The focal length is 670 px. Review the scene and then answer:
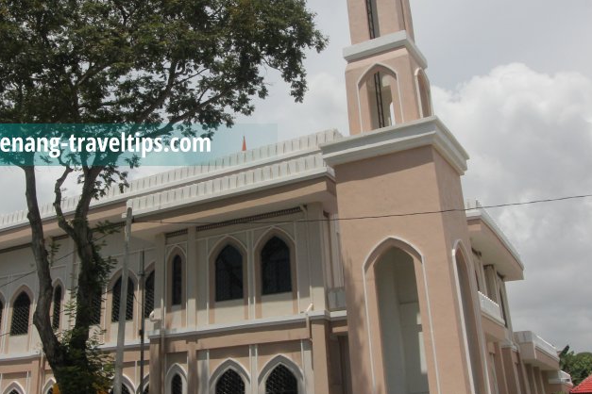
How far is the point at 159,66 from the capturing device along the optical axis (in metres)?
14.9

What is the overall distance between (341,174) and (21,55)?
24.3 feet

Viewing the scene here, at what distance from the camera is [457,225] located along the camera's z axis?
15.0 metres

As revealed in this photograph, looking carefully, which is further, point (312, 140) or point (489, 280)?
point (489, 280)

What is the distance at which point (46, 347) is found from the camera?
14.4 m

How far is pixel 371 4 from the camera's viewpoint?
16999mm

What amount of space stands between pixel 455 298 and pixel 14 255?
1491 centimetres

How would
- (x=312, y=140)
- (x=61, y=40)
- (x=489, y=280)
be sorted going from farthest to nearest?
1. (x=489, y=280)
2. (x=312, y=140)
3. (x=61, y=40)

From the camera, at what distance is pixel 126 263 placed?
14496 mm

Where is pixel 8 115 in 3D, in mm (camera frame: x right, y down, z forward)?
(-6350, -1804, 14446)

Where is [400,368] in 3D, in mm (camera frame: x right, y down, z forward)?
(2308, 3793, 15226)

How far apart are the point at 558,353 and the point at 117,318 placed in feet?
58.5

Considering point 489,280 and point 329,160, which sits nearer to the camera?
point 329,160

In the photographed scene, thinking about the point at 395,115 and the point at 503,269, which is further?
the point at 503,269

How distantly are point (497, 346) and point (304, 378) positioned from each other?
278 inches

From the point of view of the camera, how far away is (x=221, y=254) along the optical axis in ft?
58.7

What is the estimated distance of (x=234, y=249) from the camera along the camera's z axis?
1774 centimetres

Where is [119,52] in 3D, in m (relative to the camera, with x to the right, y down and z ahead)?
(-3.71, -3.05, 13.86)

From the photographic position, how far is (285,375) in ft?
52.5

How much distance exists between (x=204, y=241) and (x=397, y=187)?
5.92m

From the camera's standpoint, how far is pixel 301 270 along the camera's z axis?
16.3 m

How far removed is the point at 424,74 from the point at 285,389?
836 cm

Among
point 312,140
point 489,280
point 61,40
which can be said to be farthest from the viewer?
point 489,280
